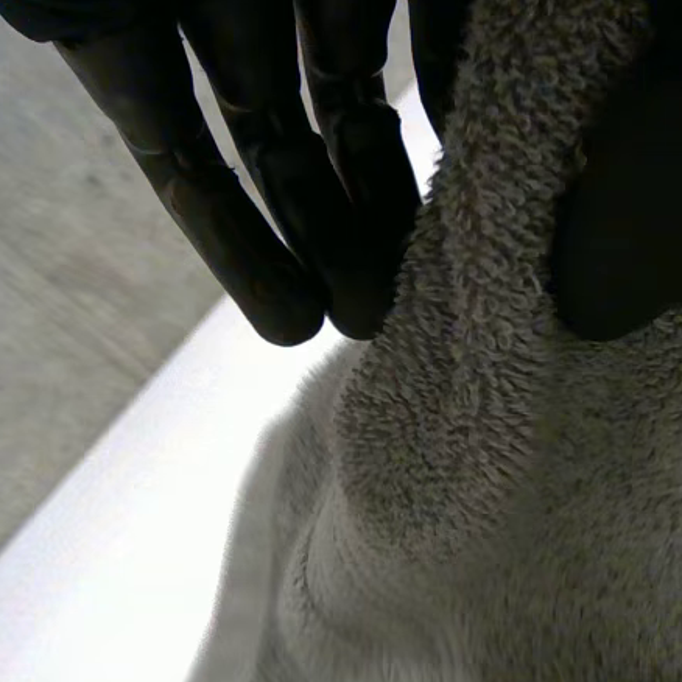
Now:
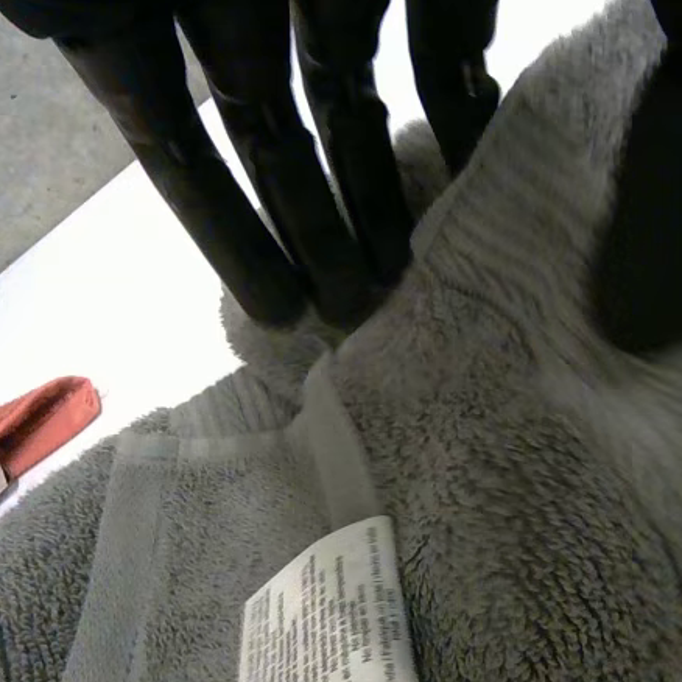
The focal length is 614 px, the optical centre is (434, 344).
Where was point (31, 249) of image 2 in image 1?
[24, 530]
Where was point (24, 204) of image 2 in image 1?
[14, 486]
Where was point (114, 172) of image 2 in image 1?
[101, 431]
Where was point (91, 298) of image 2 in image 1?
[69, 609]
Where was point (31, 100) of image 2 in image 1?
[15, 386]
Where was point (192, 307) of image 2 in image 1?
[158, 638]
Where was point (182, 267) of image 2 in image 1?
[153, 573]
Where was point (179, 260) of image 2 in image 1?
[150, 564]
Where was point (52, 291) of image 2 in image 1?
[35, 595]
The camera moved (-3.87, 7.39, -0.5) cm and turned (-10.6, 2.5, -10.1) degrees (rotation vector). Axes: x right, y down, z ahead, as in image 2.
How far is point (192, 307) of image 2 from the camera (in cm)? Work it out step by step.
Same point in image 1: (158, 638)
Lens distortion: small
With the camera's turn undone = (158, 638) rotated by (10.6, -2.5, 10.1) degrees = (107, 462)
Shift in y = 462 - 307 = 155 px
Pixels from centre = 462 - 344 = 118 px
Depth = (focal length * move down - pixels from centre * move ahead) / shift = (614 * 7.39 - 118 * (-0.5)) / 155 = (4537.46 - (-59)) / 155 = 4596.46 / 155 = 29.7 cm
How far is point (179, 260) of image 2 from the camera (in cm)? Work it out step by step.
Same point in image 1: (150, 564)
Lens distortion: small
With the camera's turn undone = (150, 564) rotated by (10.6, -2.5, 10.1) degrees = (105, 393)
Shift in y = 393 - 260 = 133 px
Pixels from centre = 393 - 344 = 49 px
Depth = (focal length * move down - pixels from centre * move ahead) / shift = (614 * 7.39 - 49 * (-0.5)) / 133 = (4537.46 - (-24.5)) / 133 = 4561.96 / 133 = 34.3 cm
